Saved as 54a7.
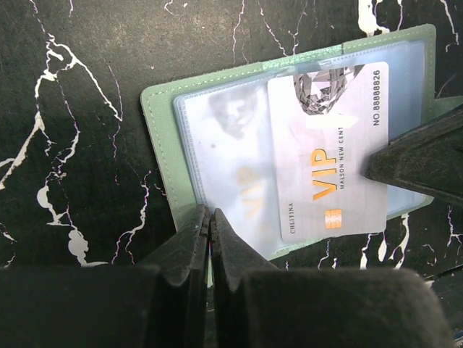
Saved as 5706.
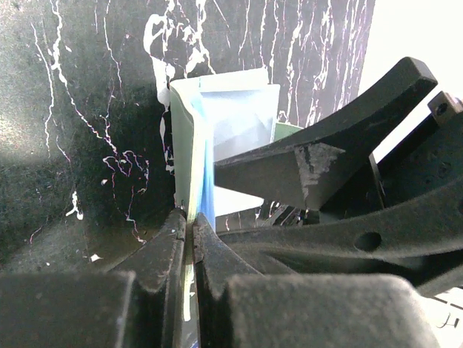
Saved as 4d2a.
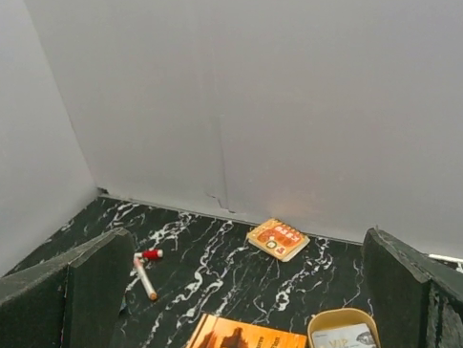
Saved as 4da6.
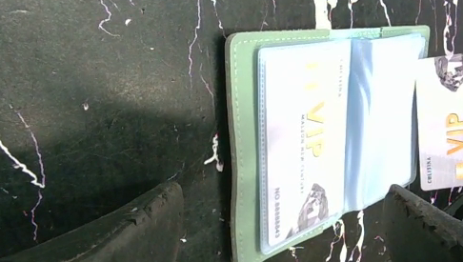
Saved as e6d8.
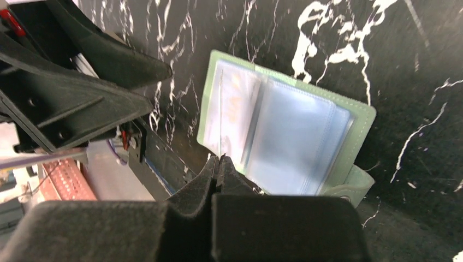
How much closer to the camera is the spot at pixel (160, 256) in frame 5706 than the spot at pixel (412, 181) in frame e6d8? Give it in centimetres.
5.3

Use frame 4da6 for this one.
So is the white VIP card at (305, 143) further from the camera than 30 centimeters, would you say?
Nope.

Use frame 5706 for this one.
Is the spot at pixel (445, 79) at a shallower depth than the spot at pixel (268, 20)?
Nope.

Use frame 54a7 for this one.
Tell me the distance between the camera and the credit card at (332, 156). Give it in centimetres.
15.6

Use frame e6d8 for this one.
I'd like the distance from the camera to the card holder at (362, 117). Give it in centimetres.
14.7

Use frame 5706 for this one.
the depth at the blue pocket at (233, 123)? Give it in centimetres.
22.7

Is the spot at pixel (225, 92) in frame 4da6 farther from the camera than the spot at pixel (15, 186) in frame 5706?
Yep.

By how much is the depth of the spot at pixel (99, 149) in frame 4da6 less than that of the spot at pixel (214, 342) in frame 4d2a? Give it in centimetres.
49.5

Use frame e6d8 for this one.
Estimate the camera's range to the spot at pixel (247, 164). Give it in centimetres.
22.2

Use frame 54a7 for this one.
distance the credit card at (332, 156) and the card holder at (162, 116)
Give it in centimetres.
8.4

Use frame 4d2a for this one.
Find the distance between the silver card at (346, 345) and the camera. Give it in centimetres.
58.3

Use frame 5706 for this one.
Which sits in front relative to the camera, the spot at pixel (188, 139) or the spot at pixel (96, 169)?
spot at pixel (188, 139)

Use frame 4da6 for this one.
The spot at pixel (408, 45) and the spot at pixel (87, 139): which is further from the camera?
spot at pixel (408, 45)

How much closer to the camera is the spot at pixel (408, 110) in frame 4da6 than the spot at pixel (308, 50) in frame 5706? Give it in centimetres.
12.4

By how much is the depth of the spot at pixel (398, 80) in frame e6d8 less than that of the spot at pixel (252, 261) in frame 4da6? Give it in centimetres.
4.8

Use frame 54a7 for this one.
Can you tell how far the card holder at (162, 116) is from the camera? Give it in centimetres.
13.6

